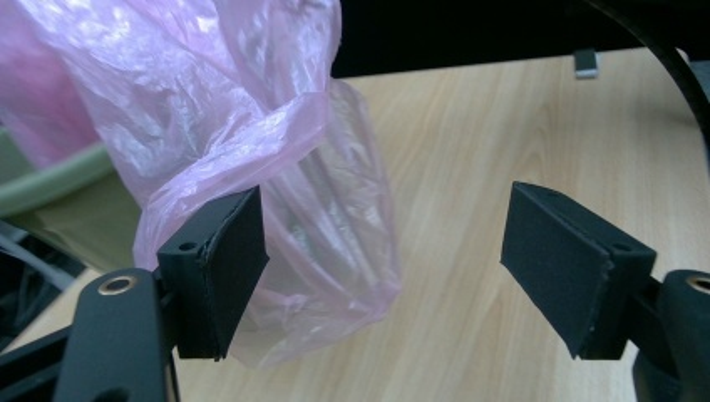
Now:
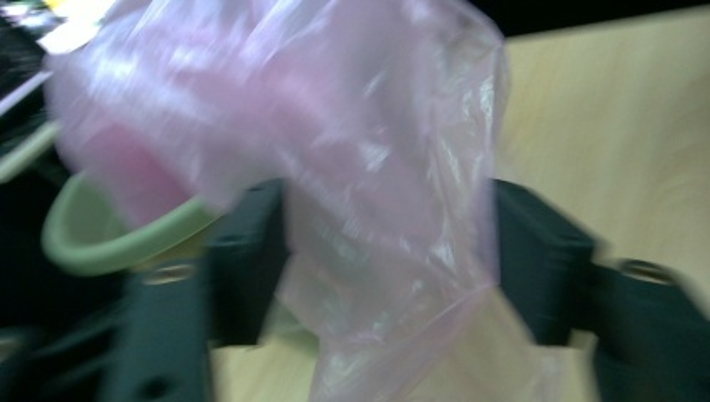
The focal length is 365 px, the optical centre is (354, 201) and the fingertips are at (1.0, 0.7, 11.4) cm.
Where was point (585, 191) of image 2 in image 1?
[465, 186]
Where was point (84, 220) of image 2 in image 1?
out of view
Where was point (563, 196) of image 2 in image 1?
[449, 190]
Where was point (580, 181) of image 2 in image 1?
[462, 178]
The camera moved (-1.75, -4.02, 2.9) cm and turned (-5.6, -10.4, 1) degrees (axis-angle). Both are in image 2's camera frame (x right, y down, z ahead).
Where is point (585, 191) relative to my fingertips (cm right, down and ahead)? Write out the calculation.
Match in image 1: (465, 186)
Lens distortion: small
Without the rotation = (465, 186) rotated by (5.6, 10.4, -1) degrees = (543, 145)
Parallax in y = 145 - 191 = -46 px
Pixels from centre = 145 - 201 = -56 px
Depth = (focal length * move down - pixels from centre * move ahead) / parallax = (365 * (-4.02) - (-56) * 2.9) / (-46) = (-1467.3 - (-162.4)) / (-46) = -1304.9 / (-46) = 28.4 cm
Right of the camera: about 18.1 cm
Down from the camera: about -0.7 cm
From the fingertips = (right, down, depth) - fingertips = (18.1, -0.7, 28.4) - (1.0, 0.7, 11.4) = (17.1, -1.4, 17.0) cm
Between the fingers? no
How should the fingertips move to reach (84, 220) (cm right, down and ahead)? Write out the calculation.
Match in image 1: out of view, so can't triangulate
Depth by eye: about 21.6 cm
Right of the camera: about -16.2 cm
Down from the camera: about 1.2 cm
From the fingertips = (right, down, depth) - fingertips = (-16.2, 1.2, 21.6) - (1.0, 0.7, 11.4) = (-17.2, 0.5, 10.2) cm
Between the fingers? no
